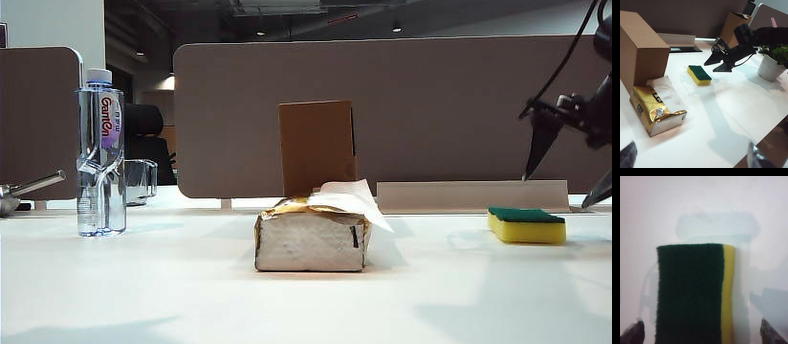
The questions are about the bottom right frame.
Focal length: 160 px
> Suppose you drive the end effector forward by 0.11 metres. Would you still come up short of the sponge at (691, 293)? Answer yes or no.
No
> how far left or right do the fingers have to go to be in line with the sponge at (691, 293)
Left: 1.6 centimetres
